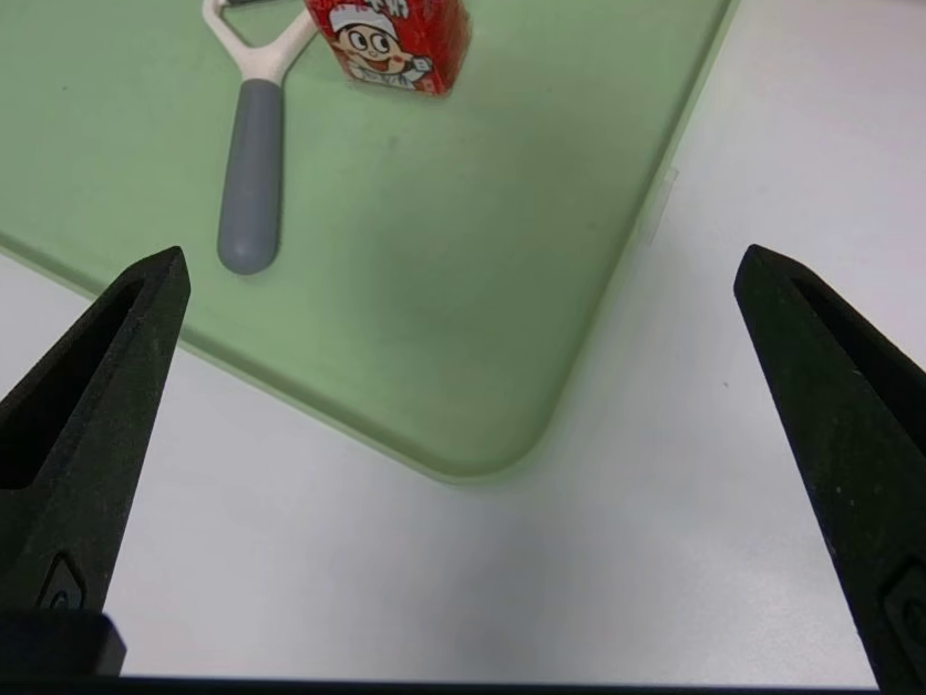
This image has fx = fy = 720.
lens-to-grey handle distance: 0.303 m
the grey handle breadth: 0.023 m
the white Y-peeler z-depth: 0.292 m
